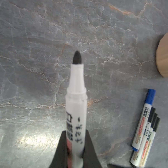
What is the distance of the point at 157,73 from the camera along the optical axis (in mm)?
261

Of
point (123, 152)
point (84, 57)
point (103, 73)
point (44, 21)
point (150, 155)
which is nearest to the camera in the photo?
point (44, 21)

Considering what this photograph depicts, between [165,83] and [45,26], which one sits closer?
[45,26]

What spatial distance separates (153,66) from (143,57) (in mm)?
42

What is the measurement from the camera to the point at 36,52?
125mm

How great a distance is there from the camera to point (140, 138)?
232 mm

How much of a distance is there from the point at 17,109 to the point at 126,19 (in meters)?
0.24

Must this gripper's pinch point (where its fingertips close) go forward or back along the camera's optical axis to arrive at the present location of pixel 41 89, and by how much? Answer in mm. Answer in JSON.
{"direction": "forward", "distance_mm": 39}

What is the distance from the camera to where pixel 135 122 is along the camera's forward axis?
240 millimetres

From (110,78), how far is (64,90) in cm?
9.4

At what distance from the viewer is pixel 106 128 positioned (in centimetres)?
19.9

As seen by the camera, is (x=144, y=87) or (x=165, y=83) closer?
(x=144, y=87)

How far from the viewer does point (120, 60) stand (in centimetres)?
20.0

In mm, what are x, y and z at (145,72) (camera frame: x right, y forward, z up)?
(140, 239, 25)

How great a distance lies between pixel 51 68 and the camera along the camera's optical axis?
0.14 metres

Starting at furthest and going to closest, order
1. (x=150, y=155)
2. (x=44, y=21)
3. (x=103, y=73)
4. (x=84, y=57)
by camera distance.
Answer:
(x=150, y=155) → (x=103, y=73) → (x=84, y=57) → (x=44, y=21)

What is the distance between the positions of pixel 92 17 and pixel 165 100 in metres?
0.29

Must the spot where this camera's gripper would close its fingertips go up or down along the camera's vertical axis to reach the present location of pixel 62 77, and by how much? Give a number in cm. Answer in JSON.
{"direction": "up", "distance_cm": 6.0}

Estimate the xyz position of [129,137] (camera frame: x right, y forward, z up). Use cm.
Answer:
(10.3, 23.5, -11.5)

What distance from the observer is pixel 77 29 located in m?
0.15

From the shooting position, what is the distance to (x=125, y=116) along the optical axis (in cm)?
22.2

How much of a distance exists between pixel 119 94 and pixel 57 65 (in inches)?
5.48

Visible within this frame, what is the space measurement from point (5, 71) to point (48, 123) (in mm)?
91

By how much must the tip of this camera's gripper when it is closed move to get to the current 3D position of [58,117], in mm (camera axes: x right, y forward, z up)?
(-29, 55, 0)

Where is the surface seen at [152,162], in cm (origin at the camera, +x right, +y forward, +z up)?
(18.7, 29.1, -20.4)

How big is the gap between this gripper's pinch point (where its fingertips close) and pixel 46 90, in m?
0.07

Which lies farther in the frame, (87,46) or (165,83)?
(165,83)
